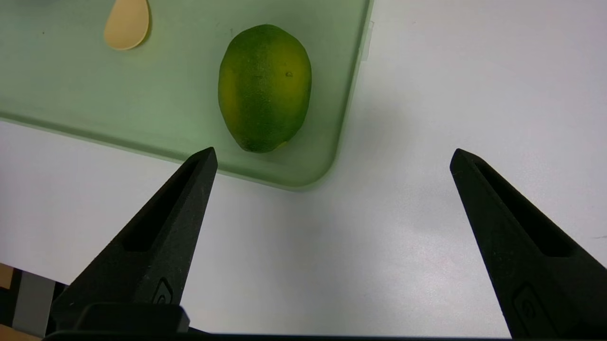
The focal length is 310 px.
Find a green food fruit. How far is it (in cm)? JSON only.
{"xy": [264, 69], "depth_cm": 18.2}
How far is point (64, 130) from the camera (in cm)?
28.0
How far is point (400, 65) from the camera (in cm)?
23.1
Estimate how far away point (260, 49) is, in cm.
18.4
